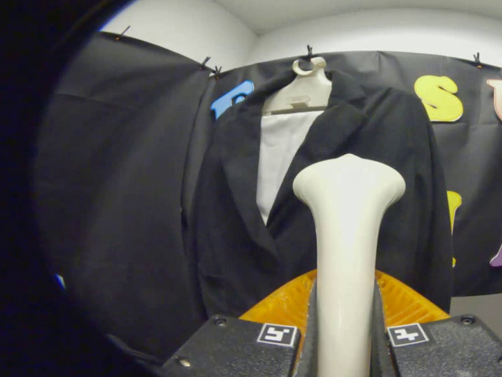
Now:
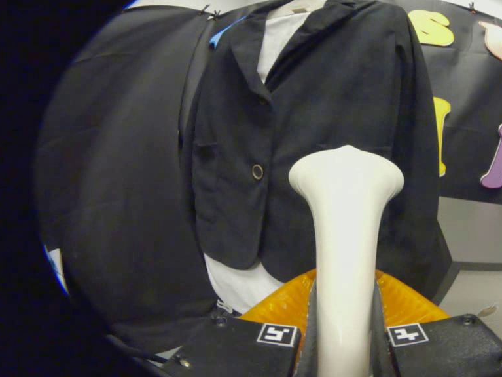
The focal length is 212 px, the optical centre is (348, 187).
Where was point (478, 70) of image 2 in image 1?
[488, 146]
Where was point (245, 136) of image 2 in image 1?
[251, 280]
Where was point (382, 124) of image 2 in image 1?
hidden
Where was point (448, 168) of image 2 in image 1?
[459, 260]
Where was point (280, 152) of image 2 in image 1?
hidden
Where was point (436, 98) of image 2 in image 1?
[449, 192]
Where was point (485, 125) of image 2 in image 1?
[495, 210]
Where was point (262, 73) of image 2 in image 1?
[262, 207]
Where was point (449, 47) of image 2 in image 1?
[459, 122]
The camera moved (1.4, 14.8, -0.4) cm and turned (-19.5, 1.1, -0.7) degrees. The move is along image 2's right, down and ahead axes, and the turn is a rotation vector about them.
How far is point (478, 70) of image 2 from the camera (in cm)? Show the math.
In image 1: (488, 146)
Lens distortion: too large to triangulate
Estimated depth ~ 57.8 cm
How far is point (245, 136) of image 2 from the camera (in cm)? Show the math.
In image 1: (251, 280)
Lens distortion: too large to triangulate
Estimated depth ~ 28.9 cm
